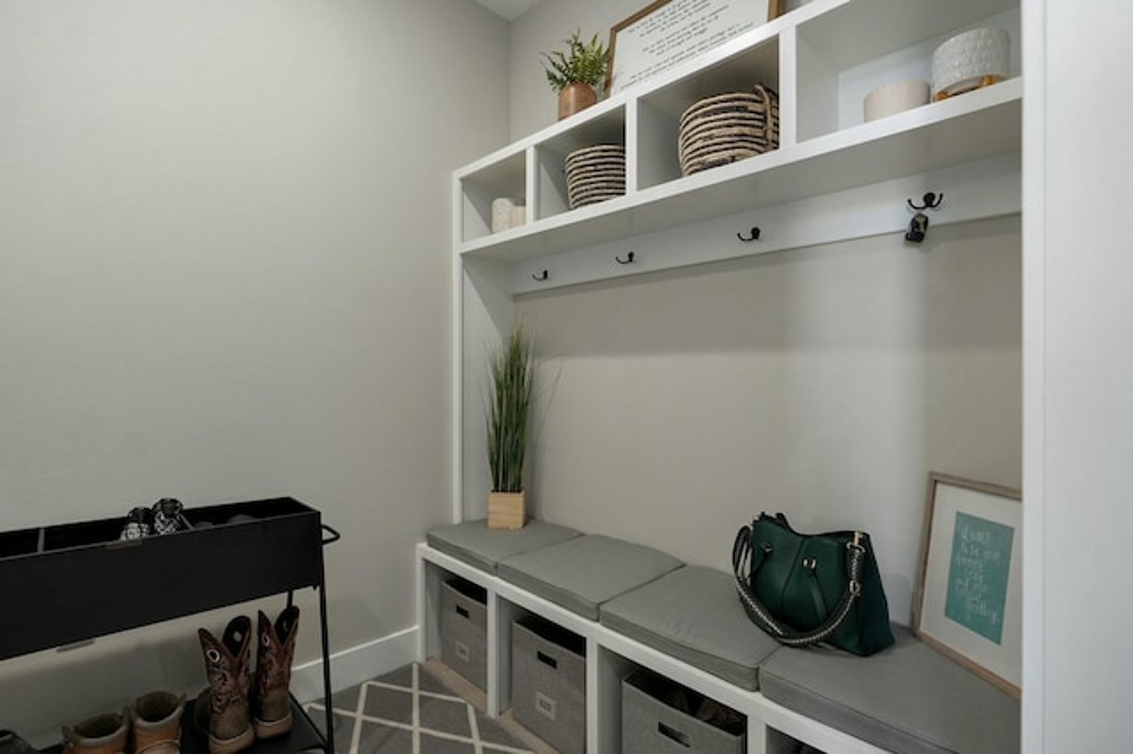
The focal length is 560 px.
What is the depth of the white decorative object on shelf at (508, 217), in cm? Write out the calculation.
Edges: (504, 197), (504, 231)
Physical span: about 12.4 cm
Span in the image = 231 - 197 = 34 px
Distance = focal length * physical span / span in the image = 560 * 12.4 / 34 = 204.2 cm
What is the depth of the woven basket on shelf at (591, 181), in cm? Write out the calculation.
Edges: (595, 145), (594, 204)
Physical span: about 17.4 cm
Span in the image = sqrt((595 - 594)^2 + (204 - 145)^2) = 59 px
Distance = focal length * physical span / span in the image = 560 * 17.4 / 59 = 165.2 cm
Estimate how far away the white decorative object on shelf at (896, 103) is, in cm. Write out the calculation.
Edges: (863, 108), (929, 87)
Physical span: about 14.4 cm
Span in the image = sqrt((929 - 863)^2 + (108 - 87)^2) = 69 px
Distance = focal length * physical span / span in the image = 560 * 14.4 / 69 = 116.9 cm
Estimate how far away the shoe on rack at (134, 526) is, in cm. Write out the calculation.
Edges: (136, 507), (136, 540)
Physical span: about 7.7 cm
Span in the image = 540 - 507 = 33 px
Distance = focal length * physical span / span in the image = 560 * 7.7 / 33 = 130.7 cm
